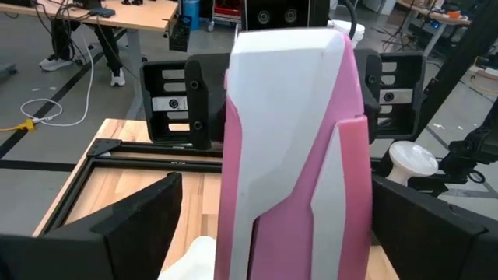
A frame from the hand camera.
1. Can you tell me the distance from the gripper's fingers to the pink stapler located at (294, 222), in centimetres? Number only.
2.4
